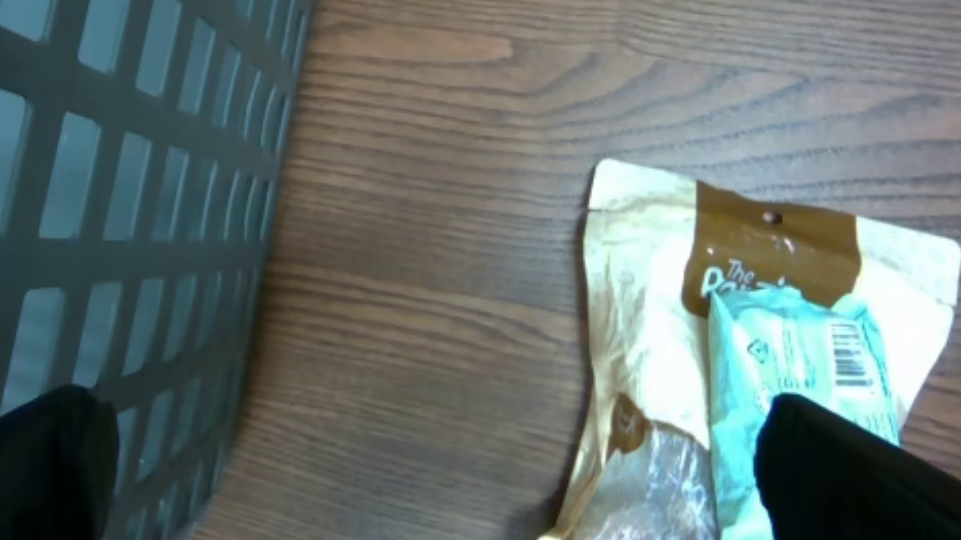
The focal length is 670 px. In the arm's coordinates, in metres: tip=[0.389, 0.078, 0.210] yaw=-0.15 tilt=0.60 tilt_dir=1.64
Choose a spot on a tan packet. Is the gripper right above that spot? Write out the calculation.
Tan packet: at (682, 239)
Going straight down, the gripper lands at: (486, 322)
Error right in the image ≈ 0.082 m
Error up in the image ≈ 0.037 m
Image right, in the arm's axes = (cos(yaw), sin(yaw)) = (cos(-0.15), sin(-0.15)) = (0.989, -0.149)
Image up, in the arm's axes = (-sin(yaw), cos(yaw)) = (0.149, 0.989)
Move = error right · image right + error up · image up = 0.082 · (0.989, -0.149) + 0.037 · (0.149, 0.989) = (0.087, 0.024) m
Goal = tip + move = (0.389, 0.078) + (0.087, 0.024) = (0.476, 0.102) m
Length of the move = √(0.087² + 0.024²) = 0.090 m
Lined up (within 0.02 m)? 0.090 ≥ 0.02, so no
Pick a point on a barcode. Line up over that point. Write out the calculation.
Barcode: at (847, 341)
Going straight down, the gripper lands at: (486, 322)
Error right in the image ≈ 0.140 m
Error up in the image ≈ -0.003 m
Image right, in the arm's axes = (cos(yaw), sin(yaw)) = (cos(-0.15), sin(-0.15)) = (0.989, -0.149)
Image up, in the arm's axes = (-sin(yaw), cos(yaw)) = (0.149, 0.989)
Move = error right · image right + error up · image up = 0.140 · (0.989, -0.149) + (-0.003) · (0.149, 0.989) = (0.138, -0.024) m
Goal = tip + move = (0.389, 0.078) + (0.138, -0.024) = (0.527, 0.054) m
Length of the move = √(0.138² + (-0.024)²) = 0.140 m
Already lined up (within 0.02 m)? 0.140 ≥ 0.02, so no
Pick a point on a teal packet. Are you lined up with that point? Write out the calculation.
Teal packet: at (793, 345)
Going straight down, the gripper lands at: (486, 322)
Error right in the image ≈ 0.116 m
Error up in the image ≈ -0.004 m
Image right, in the arm's axes = (cos(yaw), sin(yaw)) = (cos(-0.15), sin(-0.15)) = (0.989, -0.149)
Image up, in the arm's axes = (-sin(yaw), cos(yaw)) = (0.149, 0.989)
Move = error right · image right + error up · image up = 0.116 · (0.989, -0.149) + (-0.004) · (0.149, 0.989) = (0.114, -0.021) m
Goal = tip + move = (0.389, 0.078) + (0.114, -0.021) = (0.503, 0.057) m
Length of the move = √(0.114² + (-0.021)²) = 0.116 m
Lined up (within 0.02 m)? 0.116 ≥ 0.02, so no
